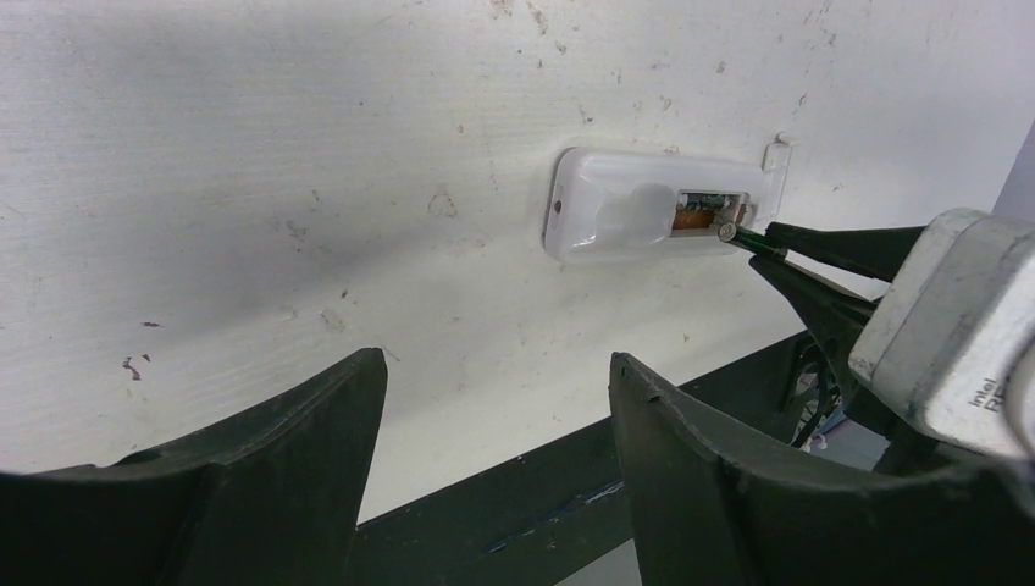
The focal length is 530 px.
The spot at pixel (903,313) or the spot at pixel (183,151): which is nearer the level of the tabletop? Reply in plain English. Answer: The spot at pixel (183,151) is lower.
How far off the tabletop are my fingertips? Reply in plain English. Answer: The drop is 7.0 cm.
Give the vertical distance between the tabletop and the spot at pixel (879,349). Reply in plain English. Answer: It's 14.1 cm up.
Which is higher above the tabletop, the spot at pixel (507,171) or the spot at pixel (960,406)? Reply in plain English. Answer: The spot at pixel (960,406) is higher.
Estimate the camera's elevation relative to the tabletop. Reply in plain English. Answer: It's 17.7 cm up.
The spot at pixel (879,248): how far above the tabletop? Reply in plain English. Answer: It's 10.3 cm up.
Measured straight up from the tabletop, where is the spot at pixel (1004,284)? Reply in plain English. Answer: It's 15.5 cm up.
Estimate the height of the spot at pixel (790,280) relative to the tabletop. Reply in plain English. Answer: Its height is 7.1 cm.
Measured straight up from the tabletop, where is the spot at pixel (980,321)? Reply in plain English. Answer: It's 15.5 cm up.
